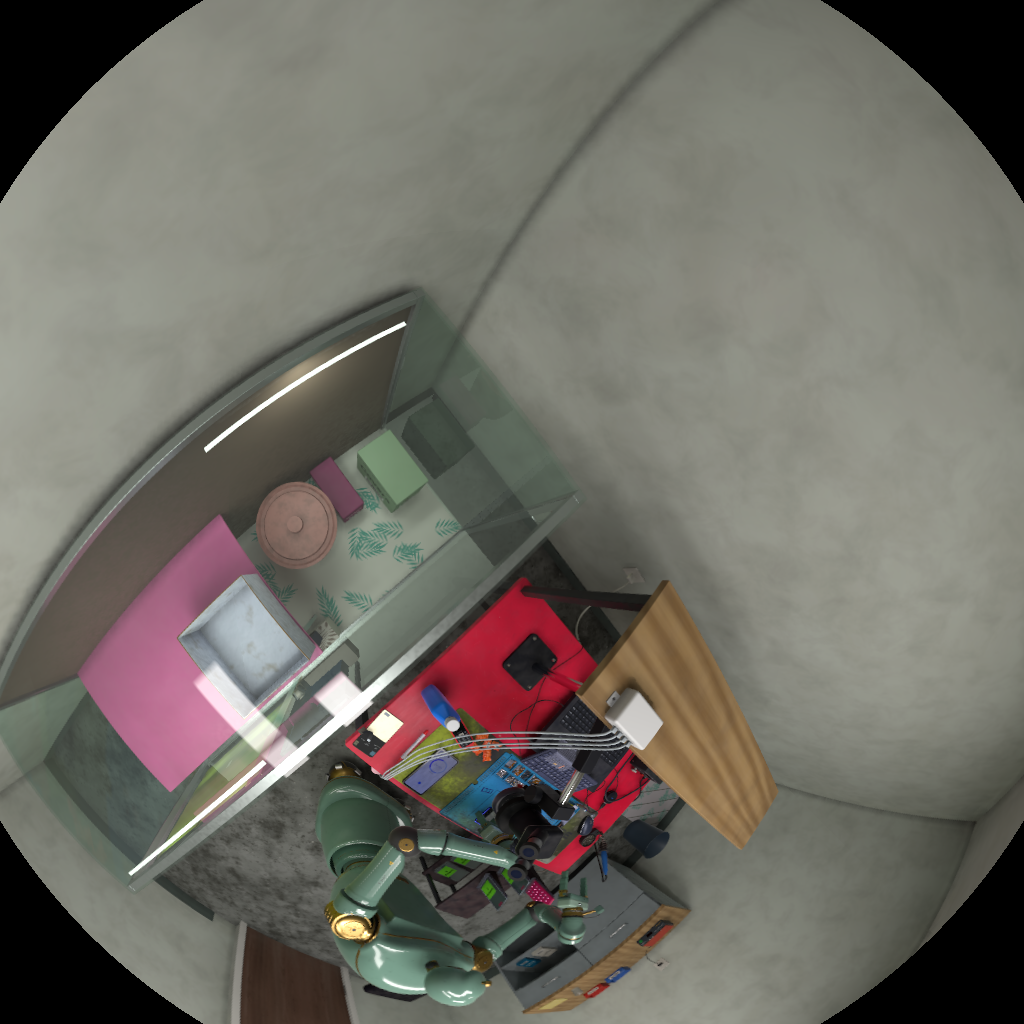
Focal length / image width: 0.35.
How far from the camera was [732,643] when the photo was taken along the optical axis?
4.043 ft

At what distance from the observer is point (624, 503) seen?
1237 millimetres

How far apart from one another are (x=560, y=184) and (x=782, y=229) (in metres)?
0.51

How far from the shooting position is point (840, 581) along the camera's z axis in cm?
69.9

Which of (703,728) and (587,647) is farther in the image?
(587,647)

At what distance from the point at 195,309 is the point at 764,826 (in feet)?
11.88

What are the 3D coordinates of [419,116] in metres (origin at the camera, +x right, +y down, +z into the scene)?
(-0.129, -0.552, 0.270)

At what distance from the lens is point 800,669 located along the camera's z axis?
3.238ft

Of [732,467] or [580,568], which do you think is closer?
[732,467]

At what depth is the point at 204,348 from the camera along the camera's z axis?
1.337 feet

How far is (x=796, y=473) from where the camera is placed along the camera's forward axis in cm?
67.2

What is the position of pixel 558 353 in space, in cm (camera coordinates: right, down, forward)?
(14.0, -47.6, 100.6)

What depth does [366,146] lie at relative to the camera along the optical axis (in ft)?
0.92

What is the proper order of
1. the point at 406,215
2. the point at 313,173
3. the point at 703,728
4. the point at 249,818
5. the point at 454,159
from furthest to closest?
the point at 249,818 > the point at 703,728 > the point at 406,215 > the point at 454,159 > the point at 313,173

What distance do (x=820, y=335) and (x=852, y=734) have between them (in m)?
1.70

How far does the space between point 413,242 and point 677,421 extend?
76.8 cm

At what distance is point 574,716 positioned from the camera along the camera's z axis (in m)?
0.99

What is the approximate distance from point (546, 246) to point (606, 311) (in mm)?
241

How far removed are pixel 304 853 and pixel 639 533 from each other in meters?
2.39

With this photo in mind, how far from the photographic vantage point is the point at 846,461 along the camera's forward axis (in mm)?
547

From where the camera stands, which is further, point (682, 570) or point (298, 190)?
point (682, 570)

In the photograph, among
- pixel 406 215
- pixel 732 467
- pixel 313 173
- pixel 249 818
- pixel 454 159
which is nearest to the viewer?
pixel 313 173

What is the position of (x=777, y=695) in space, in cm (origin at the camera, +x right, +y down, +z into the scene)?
(120.6, 83.3, 117.4)
